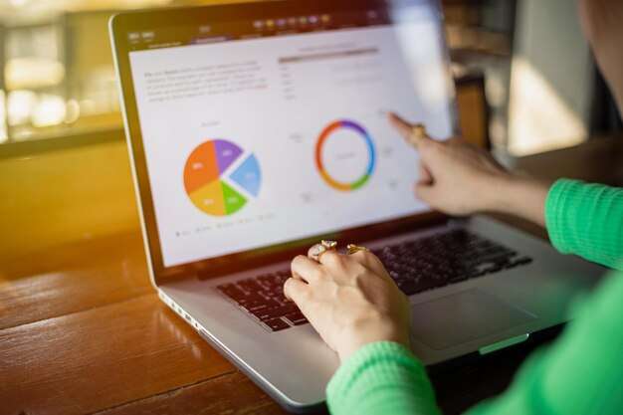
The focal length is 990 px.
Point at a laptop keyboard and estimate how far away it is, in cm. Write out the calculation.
Location: (401, 268)
Endpoints: (237, 304), (529, 259)
Size in the image = √((529 − 237)² + (304 − 259)²) = 295 px
Physical size ≈ 25.0 cm
Distance from the camera = focal length × physical size / size in the image = 990 × 25.0 / 295 = 83.9 cm
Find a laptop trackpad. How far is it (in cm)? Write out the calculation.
Location: (464, 318)
Endpoints: (413, 324), (535, 315)
Size in the image = √((535 − 413)² + (324 − 315)²) = 122 px
Physical size ≈ 9.4 cm
Distance from the camera = focal length × physical size / size in the image = 990 × 9.4 / 122 = 76.3 cm
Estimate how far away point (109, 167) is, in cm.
103.8
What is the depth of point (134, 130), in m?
0.81
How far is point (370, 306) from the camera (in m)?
0.69
